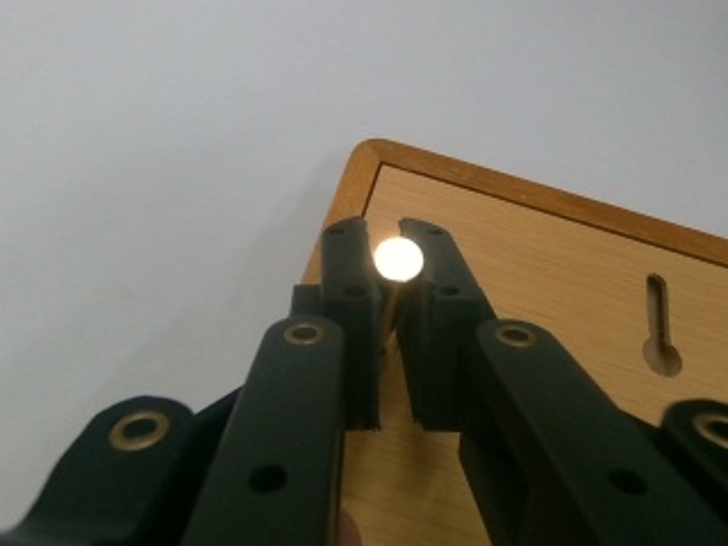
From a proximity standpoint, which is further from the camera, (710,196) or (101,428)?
(710,196)

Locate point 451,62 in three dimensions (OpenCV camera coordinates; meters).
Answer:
(0.035, -0.085, 0.199)

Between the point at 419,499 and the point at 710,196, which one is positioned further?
the point at 710,196

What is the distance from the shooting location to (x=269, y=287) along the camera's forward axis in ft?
0.481

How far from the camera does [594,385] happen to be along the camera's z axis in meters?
0.066

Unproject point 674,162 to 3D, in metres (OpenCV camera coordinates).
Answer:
(0.116, -0.041, 0.188)

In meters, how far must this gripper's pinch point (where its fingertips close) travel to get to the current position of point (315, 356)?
0.041

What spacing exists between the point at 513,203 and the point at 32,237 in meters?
0.146

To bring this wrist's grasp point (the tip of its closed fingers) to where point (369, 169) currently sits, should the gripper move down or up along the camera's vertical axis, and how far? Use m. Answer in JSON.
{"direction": "up", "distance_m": 0.028}

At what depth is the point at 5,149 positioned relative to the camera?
15.7cm

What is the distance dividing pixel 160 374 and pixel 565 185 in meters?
0.146

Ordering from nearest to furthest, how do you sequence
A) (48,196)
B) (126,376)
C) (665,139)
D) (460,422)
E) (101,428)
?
(101,428)
(460,422)
(126,376)
(48,196)
(665,139)

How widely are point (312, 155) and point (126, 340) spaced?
0.277ft

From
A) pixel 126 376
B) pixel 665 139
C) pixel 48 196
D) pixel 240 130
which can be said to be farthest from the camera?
pixel 665 139

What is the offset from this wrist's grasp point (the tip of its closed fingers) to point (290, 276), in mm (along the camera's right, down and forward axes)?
(-24, 6, 42)

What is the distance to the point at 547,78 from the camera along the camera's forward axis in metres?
0.201

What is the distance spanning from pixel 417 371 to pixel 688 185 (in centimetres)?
15.3

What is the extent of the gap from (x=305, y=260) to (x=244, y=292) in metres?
0.021

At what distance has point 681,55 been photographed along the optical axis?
0.219 metres

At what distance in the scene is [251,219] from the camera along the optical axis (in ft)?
0.515

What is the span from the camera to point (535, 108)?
19.2 cm

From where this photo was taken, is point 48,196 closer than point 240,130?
Yes

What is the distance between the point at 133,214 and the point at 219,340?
51 mm

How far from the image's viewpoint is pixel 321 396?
6.3cm

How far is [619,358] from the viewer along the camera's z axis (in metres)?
0.130

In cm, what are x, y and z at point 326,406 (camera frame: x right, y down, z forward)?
(-0.5, 1.7, 6.2)

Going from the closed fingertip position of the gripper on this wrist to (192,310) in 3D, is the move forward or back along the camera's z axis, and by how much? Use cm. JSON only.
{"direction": "forward", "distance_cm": 3.2}
